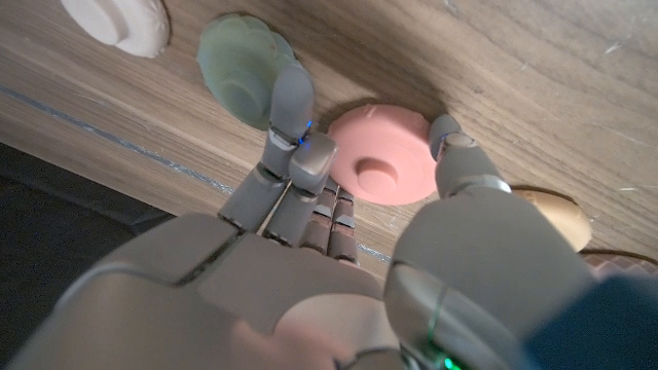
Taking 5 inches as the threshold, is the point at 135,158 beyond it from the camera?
Yes.
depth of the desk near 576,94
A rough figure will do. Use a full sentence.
The camera is separated from the desk near 576,94 by 4 inches.
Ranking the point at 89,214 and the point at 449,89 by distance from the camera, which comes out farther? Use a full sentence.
When the point at 89,214 and the point at 449,89 are compared by camera distance, the farther is the point at 89,214.
